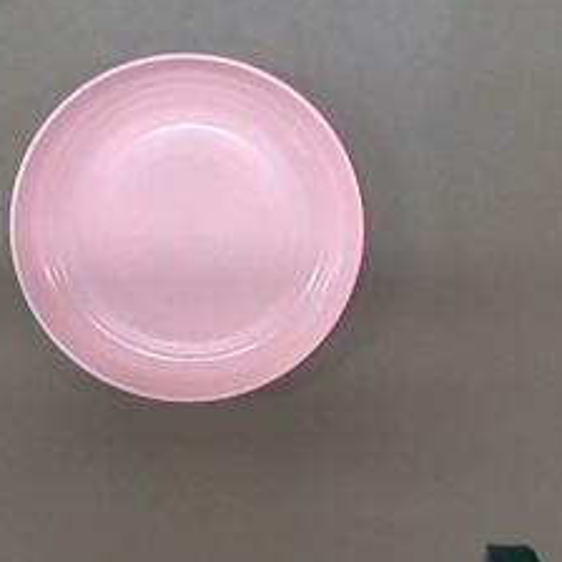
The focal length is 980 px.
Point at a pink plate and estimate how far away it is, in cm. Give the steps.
Position in the image: (189, 217)
Edge pixels: (11, 228), (362, 228)
Size in pixels = 362 − 11 = 351 px
Actual size ≈ 19.8 cm
Depth = focal length × actual size / size in pixels = 980 × 19.8 / 351 = 55.3 cm
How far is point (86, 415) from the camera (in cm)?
58.9
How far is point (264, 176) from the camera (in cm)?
56.8
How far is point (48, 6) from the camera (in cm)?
55.9
